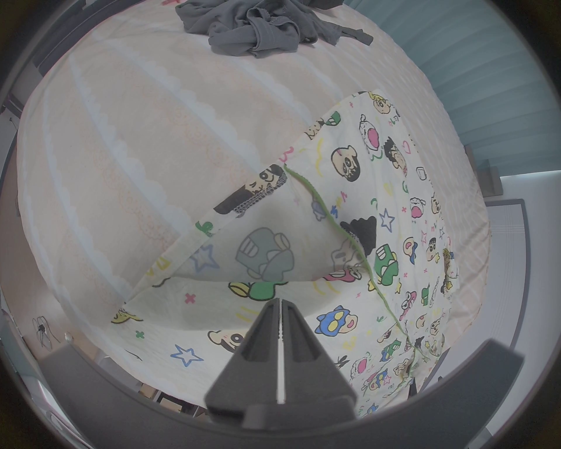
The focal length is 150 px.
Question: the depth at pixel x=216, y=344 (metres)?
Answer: 0.098 m

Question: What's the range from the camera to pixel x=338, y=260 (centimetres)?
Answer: 13.6 cm

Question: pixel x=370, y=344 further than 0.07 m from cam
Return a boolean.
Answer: True

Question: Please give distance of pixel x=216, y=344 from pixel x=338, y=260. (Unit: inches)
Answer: 5.2 in

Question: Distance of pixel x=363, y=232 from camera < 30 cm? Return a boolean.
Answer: True

